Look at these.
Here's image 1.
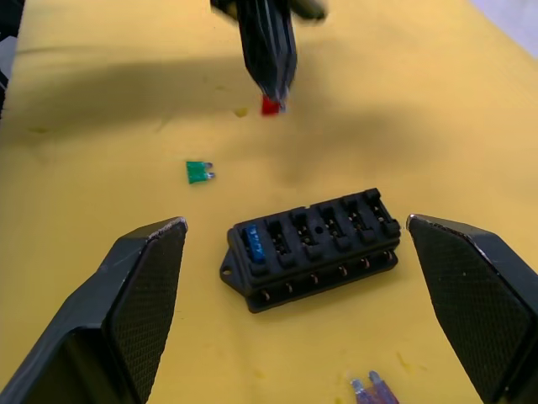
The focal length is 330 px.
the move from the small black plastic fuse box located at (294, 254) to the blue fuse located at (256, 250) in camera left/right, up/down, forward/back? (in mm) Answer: left: 21; up: 3; back: 3
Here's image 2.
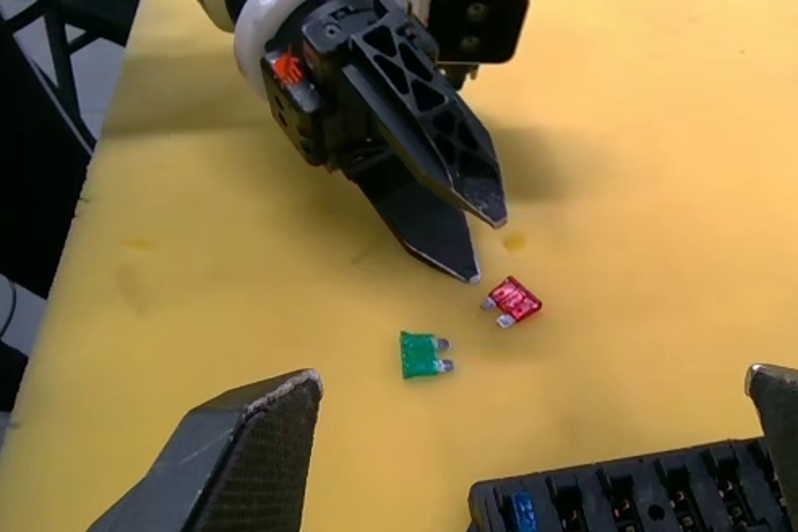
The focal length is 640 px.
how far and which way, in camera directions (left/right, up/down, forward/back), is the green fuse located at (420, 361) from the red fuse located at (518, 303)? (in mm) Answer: left: 37; down: 22; back: 20
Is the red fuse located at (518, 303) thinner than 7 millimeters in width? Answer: no
